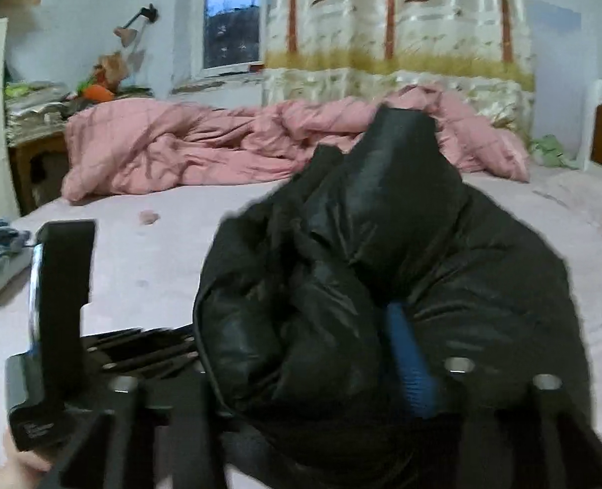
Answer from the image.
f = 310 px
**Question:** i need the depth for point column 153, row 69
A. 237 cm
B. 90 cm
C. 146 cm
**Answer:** C.

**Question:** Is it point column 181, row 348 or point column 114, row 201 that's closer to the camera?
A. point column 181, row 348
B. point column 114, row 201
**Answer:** A.

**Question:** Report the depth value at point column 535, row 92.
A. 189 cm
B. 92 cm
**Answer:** B.

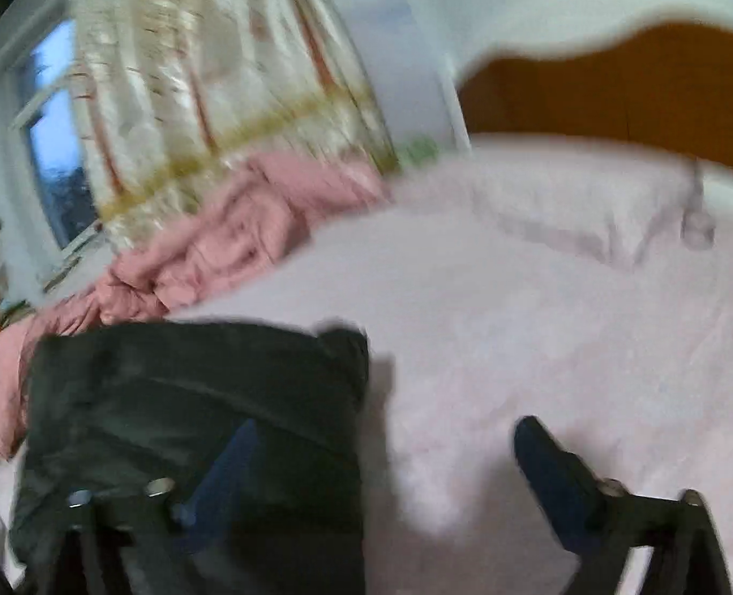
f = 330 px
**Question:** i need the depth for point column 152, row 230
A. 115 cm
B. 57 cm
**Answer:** A.

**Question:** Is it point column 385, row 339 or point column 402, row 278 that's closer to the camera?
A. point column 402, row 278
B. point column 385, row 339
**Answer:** B.

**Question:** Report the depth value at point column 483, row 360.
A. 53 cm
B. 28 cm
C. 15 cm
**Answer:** B.

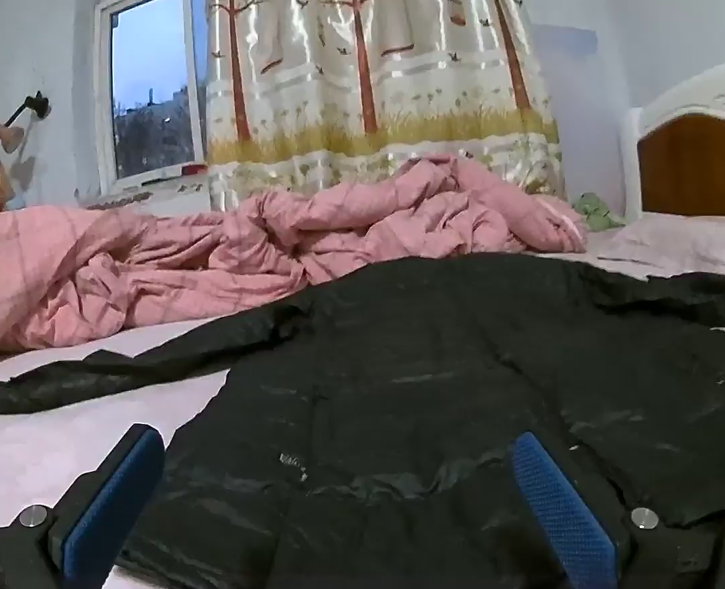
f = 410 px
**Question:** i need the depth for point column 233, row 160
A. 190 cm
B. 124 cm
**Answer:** B.

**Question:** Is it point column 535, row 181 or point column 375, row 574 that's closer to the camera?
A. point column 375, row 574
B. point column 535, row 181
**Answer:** A.

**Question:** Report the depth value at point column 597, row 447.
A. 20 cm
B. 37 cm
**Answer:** A.

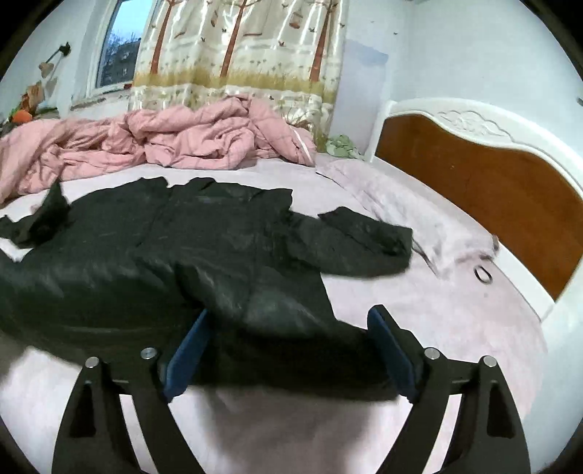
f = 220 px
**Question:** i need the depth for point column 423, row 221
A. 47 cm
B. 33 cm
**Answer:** A.

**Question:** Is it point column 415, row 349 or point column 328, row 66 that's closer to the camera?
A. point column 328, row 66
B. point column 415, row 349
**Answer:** B.

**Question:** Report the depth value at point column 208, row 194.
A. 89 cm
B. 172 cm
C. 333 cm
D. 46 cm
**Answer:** D.

